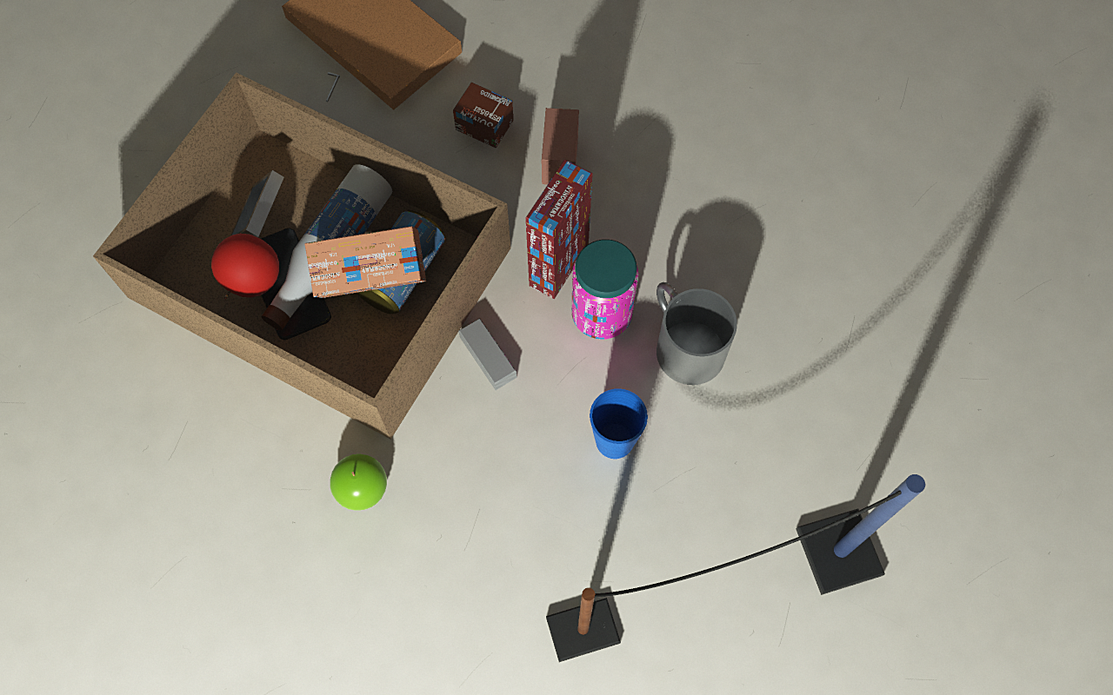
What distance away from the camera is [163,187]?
4.628 feet

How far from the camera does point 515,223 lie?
4.953 feet

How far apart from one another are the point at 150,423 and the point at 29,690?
1.089 feet

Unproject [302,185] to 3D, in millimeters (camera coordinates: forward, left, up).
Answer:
(1528, 343, 218)

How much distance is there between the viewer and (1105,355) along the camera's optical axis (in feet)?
4.72

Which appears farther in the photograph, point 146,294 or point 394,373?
point 146,294

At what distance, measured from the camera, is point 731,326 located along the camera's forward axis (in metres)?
1.37

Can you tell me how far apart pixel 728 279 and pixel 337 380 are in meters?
0.52

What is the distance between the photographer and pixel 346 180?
4.724 ft

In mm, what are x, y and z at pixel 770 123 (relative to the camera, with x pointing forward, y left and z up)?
(1568, -296, 309)

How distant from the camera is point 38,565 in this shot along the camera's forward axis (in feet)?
4.39

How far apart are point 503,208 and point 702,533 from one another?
0.46 m

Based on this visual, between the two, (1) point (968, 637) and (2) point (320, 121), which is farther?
(2) point (320, 121)

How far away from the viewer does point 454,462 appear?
1386 millimetres

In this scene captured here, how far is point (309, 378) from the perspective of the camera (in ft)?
4.36

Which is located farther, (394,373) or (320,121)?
(320,121)

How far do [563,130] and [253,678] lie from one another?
2.547ft
